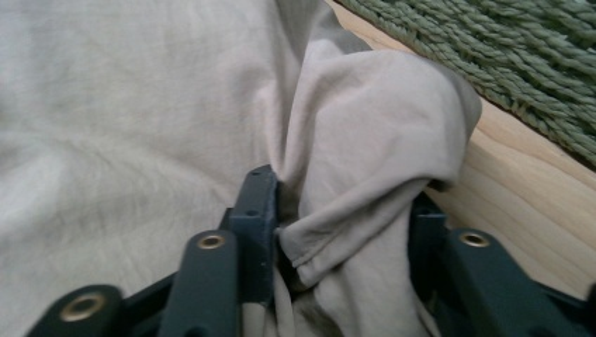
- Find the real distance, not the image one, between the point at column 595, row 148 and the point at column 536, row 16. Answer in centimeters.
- 4.9 cm
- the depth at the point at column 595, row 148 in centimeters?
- 10.3 cm
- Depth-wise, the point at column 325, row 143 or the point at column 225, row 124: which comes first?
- the point at column 325, row 143
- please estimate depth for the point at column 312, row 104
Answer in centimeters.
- 9.1 cm
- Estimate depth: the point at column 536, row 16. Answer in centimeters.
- 9.3 cm
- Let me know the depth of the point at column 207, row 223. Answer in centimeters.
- 9.5 cm
